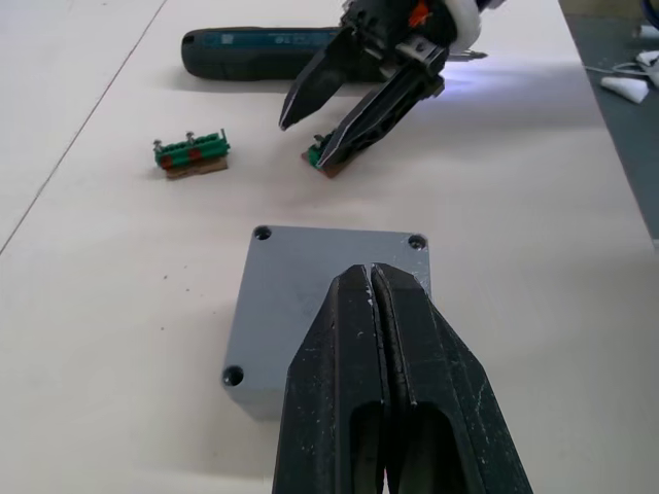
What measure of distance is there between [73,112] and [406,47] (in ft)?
0.86

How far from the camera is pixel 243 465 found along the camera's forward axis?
0.561 feet

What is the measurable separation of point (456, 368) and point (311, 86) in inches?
9.43

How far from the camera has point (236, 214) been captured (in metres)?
0.25

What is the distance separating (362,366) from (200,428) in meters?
0.15

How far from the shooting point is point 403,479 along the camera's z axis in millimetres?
64

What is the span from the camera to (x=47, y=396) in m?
0.19

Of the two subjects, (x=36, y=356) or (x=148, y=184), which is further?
(x=148, y=184)

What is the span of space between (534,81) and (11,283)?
1.298ft

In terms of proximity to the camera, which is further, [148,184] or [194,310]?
[148,184]

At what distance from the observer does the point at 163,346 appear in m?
0.20

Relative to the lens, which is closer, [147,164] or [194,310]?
[194,310]

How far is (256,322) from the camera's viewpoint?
15.4 cm

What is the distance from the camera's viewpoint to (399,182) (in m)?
0.26

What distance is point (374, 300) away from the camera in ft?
0.25

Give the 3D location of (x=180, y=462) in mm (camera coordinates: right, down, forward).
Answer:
(-64, 93, 172)

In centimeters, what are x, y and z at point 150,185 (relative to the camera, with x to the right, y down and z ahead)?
(-11.9, -4.1, 26.9)
